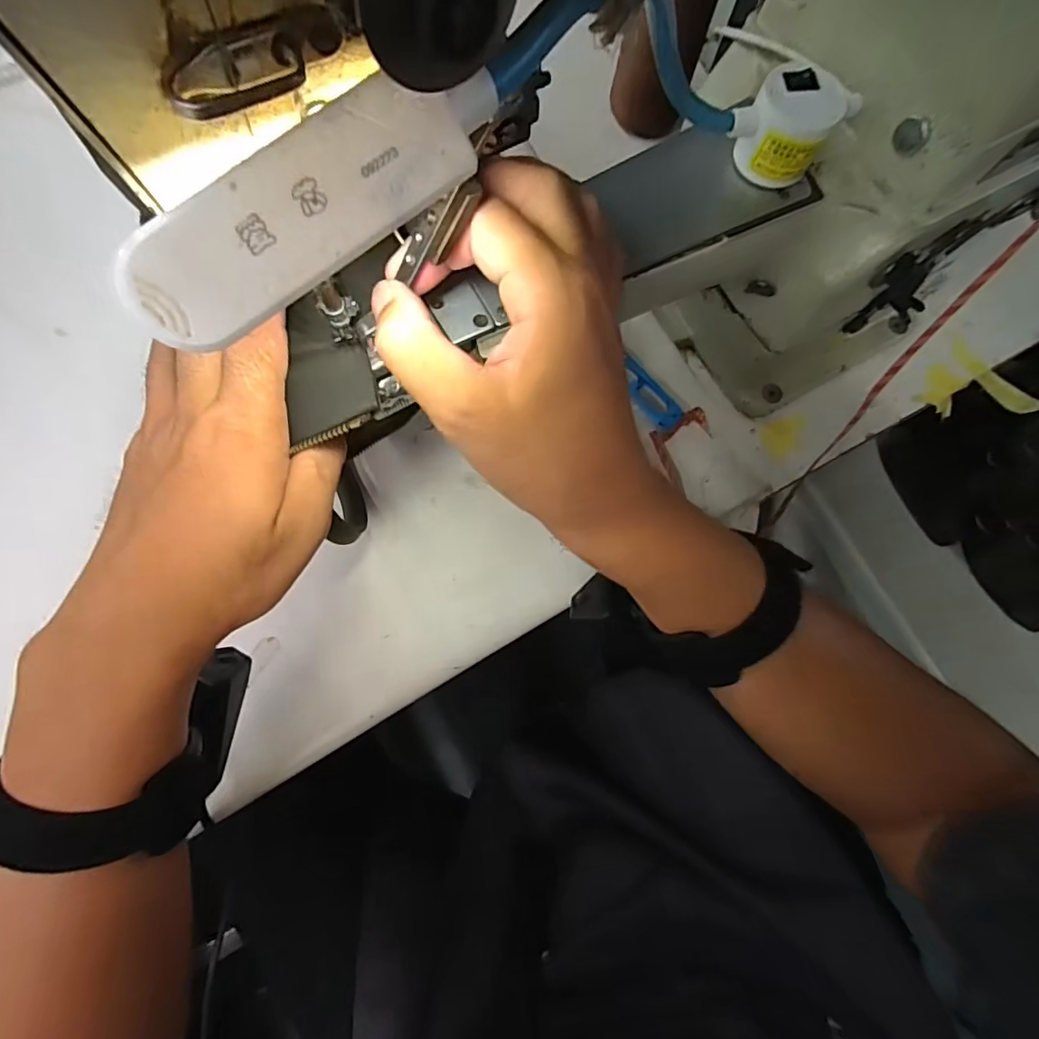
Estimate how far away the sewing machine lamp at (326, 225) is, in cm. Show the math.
Edge pixels: (134, 316), (492, 81)
Physical size ≈ 8.9 cm
Size in the image = √((492 - 134)² + (316 - 81)²) = 428 px
Focal length ≈ 520 px
Distance from the camera = focal length × physical size / size in the image = 520 × 8.9 / 428 = 10.8 cm
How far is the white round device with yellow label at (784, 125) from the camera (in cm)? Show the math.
Edge pixels: (825, 71), (743, 178)
Physical size ≈ 6.1 cm
Size in the image = √((825 - 743)² + (178 - 71)²) = 135 px
Distance from the camera = focal length × physical size / size in the image = 520 × 6.1 / 135 = 23.5 cm
